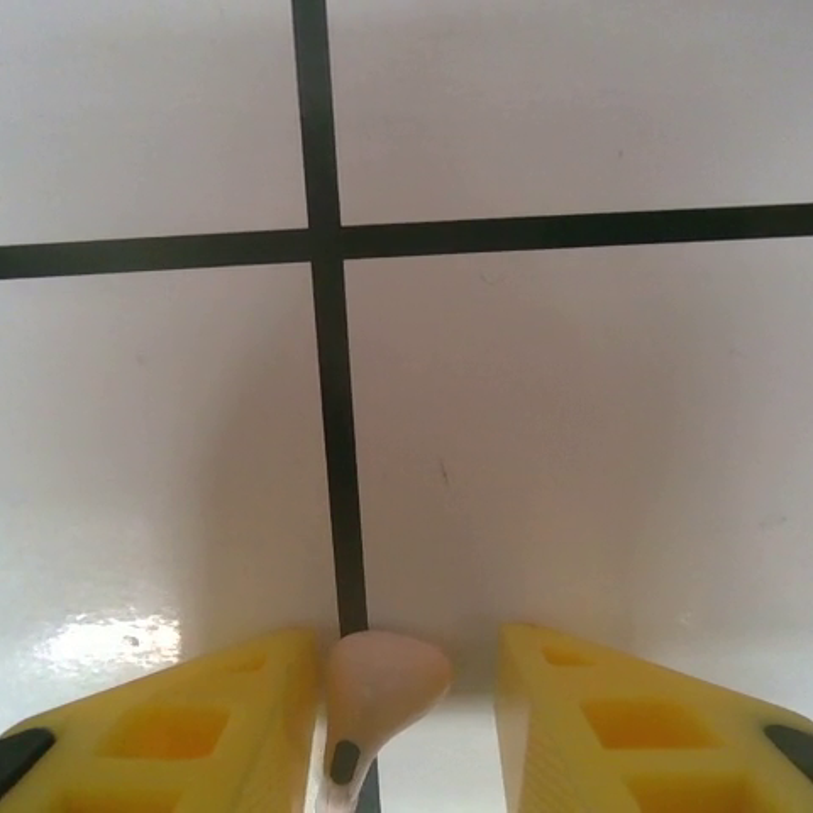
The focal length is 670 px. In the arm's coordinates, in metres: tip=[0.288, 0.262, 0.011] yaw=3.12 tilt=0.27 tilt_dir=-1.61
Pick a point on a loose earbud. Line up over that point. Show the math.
Loose earbud: at (387, 673)
Where the gripper would land: (403, 660)
Offset right in the image ≈ -0.003 m
Offset up in the image ≈ -0.001 m
Image right, in the arm's axes = (cos(yaw), sin(yaw)) = (cos(3.12), sin(3.12)) = (-1.000, 0.022)
Image up, in the arm's axes = (-sin(yaw), cos(yaw)) = (-0.022, -1.000)
Move = offset right × image right + offset up × image up = -0.003 × (-1.000, 0.022) + (-0.001) × (-0.022, -1.000) = (0.003, 0.001) m
Target = tip + move = (0.288, 0.262) + (0.003, 0.001) = (0.291, 0.263) m
Distance to move = √(0.003² + 0.001²) = 0.003 m
Lined up already (within 0.02 m)? 0.003 < 0.02, so yes
